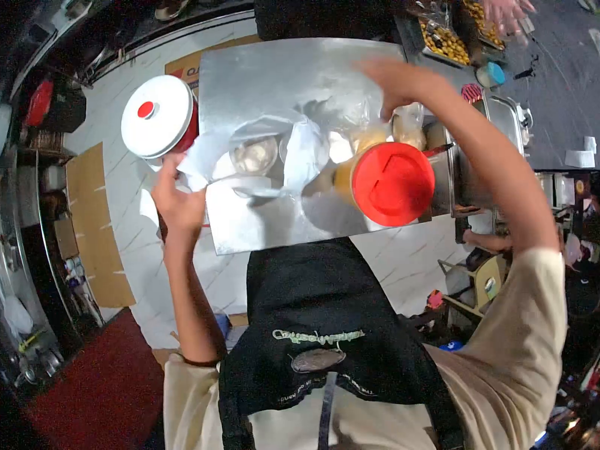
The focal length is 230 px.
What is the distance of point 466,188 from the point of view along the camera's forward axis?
52.7 centimetres

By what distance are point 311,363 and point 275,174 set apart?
489mm

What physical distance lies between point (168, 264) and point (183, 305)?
6.4 centimetres

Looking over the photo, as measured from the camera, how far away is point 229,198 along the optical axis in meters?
0.63

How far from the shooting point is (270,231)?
0.65 metres

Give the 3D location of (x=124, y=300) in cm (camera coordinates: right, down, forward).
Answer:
(-145.1, 61.7, 141.0)

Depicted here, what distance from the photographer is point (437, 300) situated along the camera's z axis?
67.56 inches

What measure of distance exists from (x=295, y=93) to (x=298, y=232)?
40.3 cm

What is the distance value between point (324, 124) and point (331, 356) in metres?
0.55

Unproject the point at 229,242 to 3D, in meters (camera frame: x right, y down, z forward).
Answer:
(-0.199, 0.050, 0.632)

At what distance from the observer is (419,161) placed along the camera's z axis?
37.3 cm

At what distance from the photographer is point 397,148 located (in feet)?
1.21

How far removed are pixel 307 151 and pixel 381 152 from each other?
0.16 metres

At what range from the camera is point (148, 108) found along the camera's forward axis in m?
0.49

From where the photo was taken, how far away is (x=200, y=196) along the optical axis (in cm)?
29.2

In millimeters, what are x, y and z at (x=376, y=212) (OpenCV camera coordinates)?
(142, -24, 415)

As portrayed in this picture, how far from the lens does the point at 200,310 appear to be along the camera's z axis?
0.31 metres
